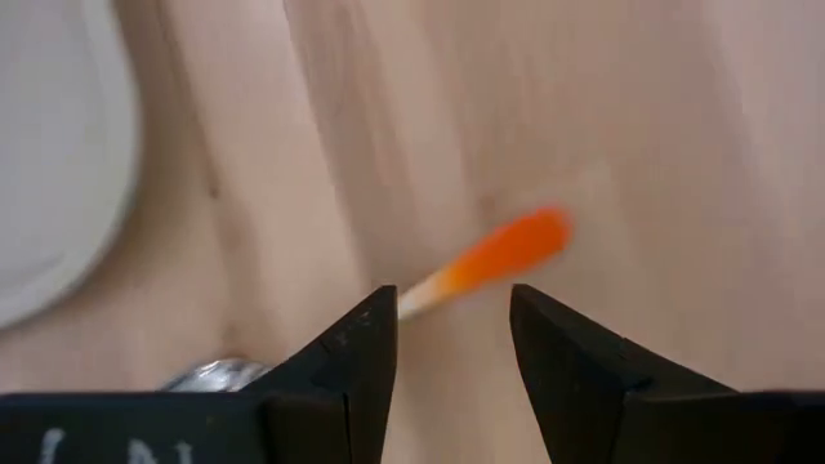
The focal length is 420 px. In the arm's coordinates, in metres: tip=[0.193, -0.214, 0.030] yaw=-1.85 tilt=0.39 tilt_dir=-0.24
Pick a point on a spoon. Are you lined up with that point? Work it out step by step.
Spoon: at (476, 267)
Spot straight below the gripper: (446, 292)
Gap right in the image ≈ 0.011 m
Gap up in the image ≈ 0.009 m
Image right, in the arm's axes = (cos(yaw), sin(yaw)) = (cos(-1.85), sin(-1.85)) = (-0.276, -0.961)
Image up, in the arm's axes = (-sin(yaw), cos(yaw)) = (0.961, -0.276)
Move = gap right · image right + gap up · image up = 0.011 · (-0.276, -0.961) + 0.009 · (0.961, -0.276) = (0.006, -0.013) m
Goal = tip + move = (0.193, -0.214) + (0.006, -0.013) = (0.199, -0.227) m
Length of the move = √(0.006² + (-0.013)²) = 0.014 m
Lined up (within 0.02 m)? 0.014 < 0.02, so yes
